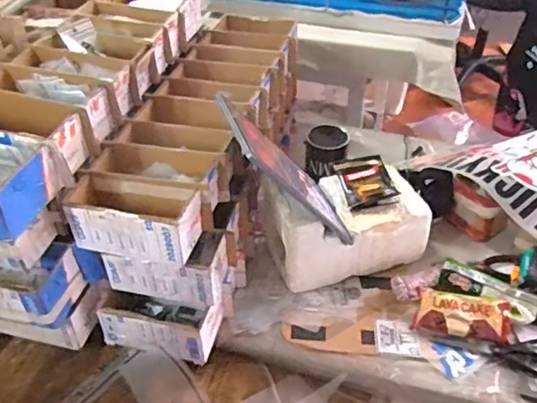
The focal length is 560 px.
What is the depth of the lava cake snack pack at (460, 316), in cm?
82.7
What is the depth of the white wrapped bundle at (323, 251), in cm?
90.5
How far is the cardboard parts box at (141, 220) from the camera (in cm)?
72.5
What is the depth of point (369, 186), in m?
0.886
